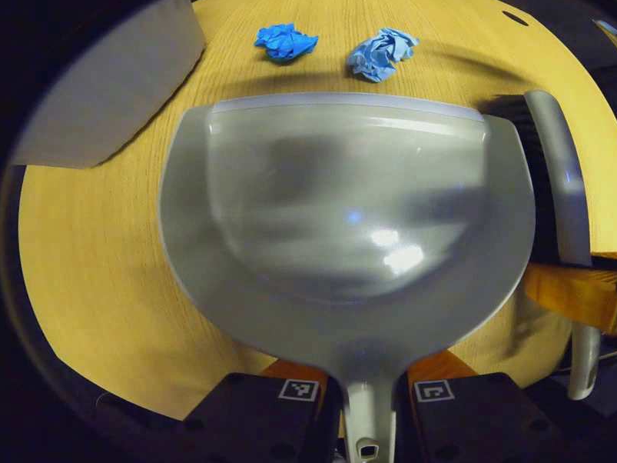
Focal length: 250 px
Estimate depth: pixel [425, 399]. Reply in plain English. 2.1 in.
Please report the distance between the lens and pixel [263, 141]. Reply in plain English. 5.3 in from the camera.
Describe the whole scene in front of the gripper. A grey dustpan is held by its handle between the gripper's fingers over a light wooden table. Two crumpled pieces of blue paper lie beyond its front edge, and a grey brush with dark bristles is on the right. A pale, box-like object stands at the upper left.
How much extra depth does pixel [344, 231] have over pixel [293, 418]? Reply in plain English. Around 3.1 in, I think.
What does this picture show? It shows a gripper holding a dustpan on a wooden tabletop, with crumpled blue paper and a brush nearby.
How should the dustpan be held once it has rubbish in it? Grip it firmly by the handle and keep it level so nothing slides out.
What is the depth value of the grey dustpan at [343, 206]? Reply in plain English. Roughly 5.2 in from the viewpoint.
